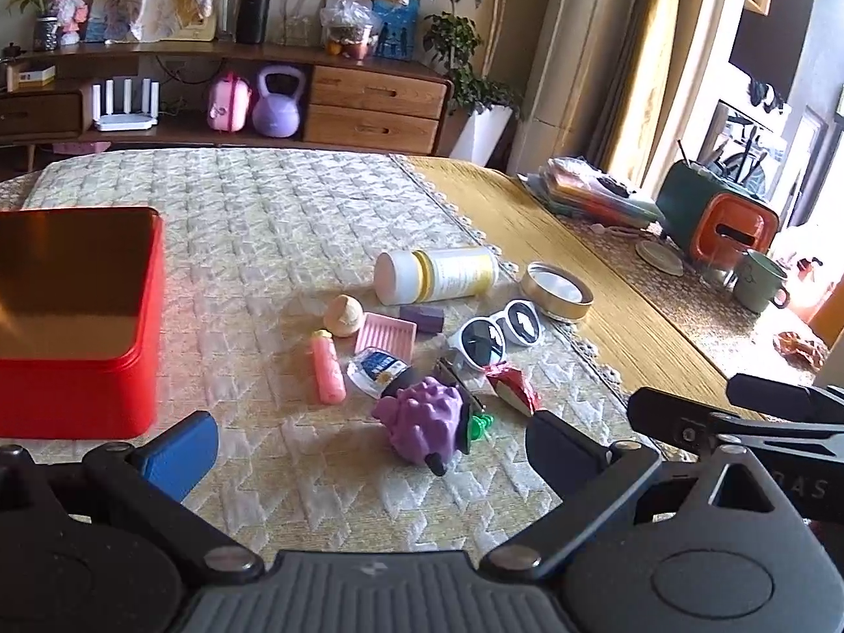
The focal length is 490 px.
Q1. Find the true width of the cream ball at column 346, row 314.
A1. ~3.2 cm

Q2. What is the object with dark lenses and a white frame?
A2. A pair of sunglasses

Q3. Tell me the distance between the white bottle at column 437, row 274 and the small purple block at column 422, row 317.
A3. ~4.2 cm

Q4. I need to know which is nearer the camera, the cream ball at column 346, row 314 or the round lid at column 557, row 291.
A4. The cream ball

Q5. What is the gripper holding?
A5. Nothing

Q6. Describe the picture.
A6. An open gripper faces a cloth-covered table with small items, including a purple spiky toy, sunglasses and a bottle, beside an open red container, with a wooden cabinet in the background.

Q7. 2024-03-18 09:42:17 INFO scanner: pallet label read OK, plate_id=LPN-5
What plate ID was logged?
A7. LPN-5

